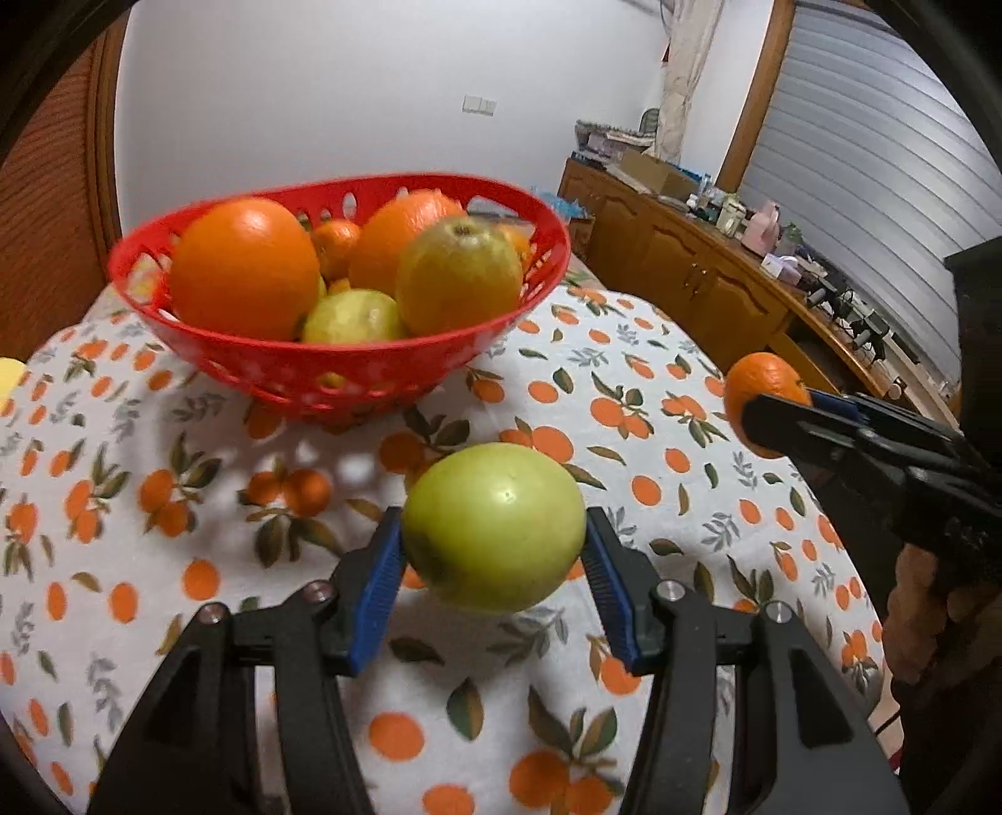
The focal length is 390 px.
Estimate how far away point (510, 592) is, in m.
0.088
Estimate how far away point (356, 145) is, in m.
1.478
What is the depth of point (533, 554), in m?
0.089
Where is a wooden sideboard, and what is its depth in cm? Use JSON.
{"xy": [649, 250], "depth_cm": 144.9}
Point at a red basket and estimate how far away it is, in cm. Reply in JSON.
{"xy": [387, 375], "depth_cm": 12.8}
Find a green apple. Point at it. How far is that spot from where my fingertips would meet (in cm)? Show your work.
Where the fingertips would meet: at (496, 516), depth ~ 13.1 cm
Green apple: at (492, 521), depth ~ 8.8 cm
Ahead = object depth - fingertip depth = 8.8 - 13.1 = -4.3 cm
Right of the fingertips ~ -0.1 cm
Down from the fingertips ~ -1.0 cm
Distance = sqrt(ahead**2 + right**2 + down**2) = sqrt((-4.3)**2 + (-0.1)**2 + (-1.0)**2) = 4.4 cm
